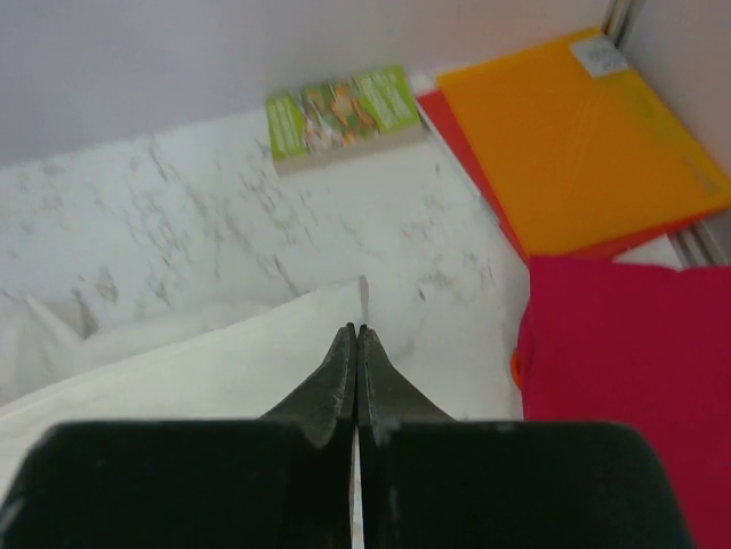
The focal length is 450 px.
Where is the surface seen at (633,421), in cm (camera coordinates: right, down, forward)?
(21.2, 11.4, 34.6)

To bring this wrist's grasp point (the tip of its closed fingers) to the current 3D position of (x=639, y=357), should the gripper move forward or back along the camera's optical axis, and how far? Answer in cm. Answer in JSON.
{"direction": "forward", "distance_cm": 21.1}

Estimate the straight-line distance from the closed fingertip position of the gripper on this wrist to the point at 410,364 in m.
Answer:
0.327

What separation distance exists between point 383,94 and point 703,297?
43.5 centimetres

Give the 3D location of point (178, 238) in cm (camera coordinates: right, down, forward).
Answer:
(-23.9, -4.8, 57.6)

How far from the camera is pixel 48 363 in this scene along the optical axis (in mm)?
523

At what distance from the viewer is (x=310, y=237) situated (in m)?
0.549

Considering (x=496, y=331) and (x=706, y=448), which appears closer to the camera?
(x=706, y=448)

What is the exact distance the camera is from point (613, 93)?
0.558 metres

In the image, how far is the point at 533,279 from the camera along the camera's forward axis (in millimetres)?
405

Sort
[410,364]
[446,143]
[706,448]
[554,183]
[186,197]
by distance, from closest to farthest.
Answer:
1. [706,448]
2. [410,364]
3. [554,183]
4. [446,143]
5. [186,197]

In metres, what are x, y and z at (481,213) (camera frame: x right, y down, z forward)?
(0.140, -0.074, 0.530)

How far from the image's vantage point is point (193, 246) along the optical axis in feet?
1.862

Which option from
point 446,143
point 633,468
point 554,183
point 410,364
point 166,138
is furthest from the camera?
point 166,138

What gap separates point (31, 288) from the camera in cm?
57.5

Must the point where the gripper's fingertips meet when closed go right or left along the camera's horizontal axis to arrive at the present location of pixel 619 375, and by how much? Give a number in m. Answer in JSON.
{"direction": "right", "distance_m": 0.211}

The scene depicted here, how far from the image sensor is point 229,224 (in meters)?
0.575

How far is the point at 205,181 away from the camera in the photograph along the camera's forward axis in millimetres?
613

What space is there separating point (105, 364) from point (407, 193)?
406 mm

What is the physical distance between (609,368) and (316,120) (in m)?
0.452

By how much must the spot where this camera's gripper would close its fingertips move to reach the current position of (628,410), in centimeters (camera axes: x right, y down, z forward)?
(21.3, 8.6, 20.2)

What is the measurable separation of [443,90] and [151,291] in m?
0.461

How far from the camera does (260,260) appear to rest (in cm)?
54.5

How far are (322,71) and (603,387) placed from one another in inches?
20.46

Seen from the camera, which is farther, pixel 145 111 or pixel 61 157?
pixel 61 157

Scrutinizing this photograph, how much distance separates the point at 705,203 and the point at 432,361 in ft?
1.122

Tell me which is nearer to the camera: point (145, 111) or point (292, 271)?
point (292, 271)
